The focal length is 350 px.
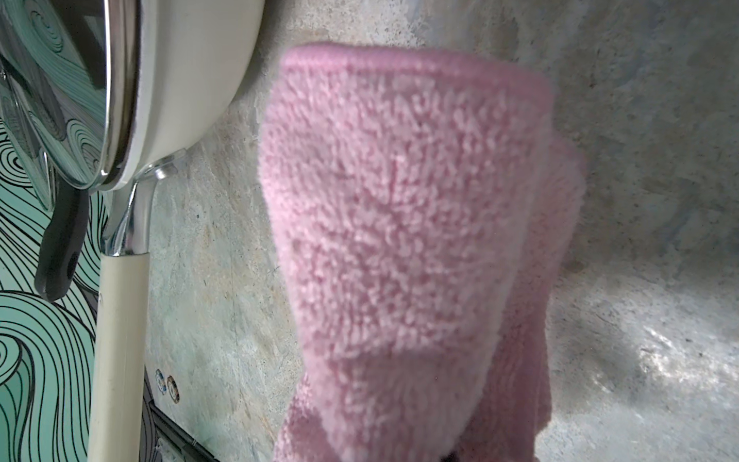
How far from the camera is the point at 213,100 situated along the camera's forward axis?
0.628 ft

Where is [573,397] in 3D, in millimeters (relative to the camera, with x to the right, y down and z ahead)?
(83, 62, 139)

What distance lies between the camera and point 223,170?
1.014 feet

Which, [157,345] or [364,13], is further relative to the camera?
[157,345]

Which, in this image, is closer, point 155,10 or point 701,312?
point 701,312

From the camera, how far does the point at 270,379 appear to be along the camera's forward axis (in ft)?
1.09

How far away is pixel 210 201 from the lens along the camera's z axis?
344 millimetres

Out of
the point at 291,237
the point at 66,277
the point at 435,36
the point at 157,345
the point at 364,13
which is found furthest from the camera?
the point at 157,345

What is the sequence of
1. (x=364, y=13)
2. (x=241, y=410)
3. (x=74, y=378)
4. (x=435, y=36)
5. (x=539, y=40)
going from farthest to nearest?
1. (x=74, y=378)
2. (x=241, y=410)
3. (x=364, y=13)
4. (x=435, y=36)
5. (x=539, y=40)

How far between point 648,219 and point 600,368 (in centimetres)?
5.6

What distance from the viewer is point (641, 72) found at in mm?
100

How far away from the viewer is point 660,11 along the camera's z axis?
0.09 meters

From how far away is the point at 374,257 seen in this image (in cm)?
5.9

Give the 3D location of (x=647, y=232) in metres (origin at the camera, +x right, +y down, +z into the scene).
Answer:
(0.092, 0.000, 0.109)

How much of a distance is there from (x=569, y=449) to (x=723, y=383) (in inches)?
2.50

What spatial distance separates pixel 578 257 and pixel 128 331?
259mm

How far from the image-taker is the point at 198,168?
34.7 centimetres

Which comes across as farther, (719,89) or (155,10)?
(155,10)

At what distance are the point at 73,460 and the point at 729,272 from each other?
2.958ft

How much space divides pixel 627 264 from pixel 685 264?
0.02m

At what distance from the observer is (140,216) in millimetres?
232

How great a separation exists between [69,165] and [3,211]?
1.858ft

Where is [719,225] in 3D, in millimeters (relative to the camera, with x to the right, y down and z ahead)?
(104, -2, 96)
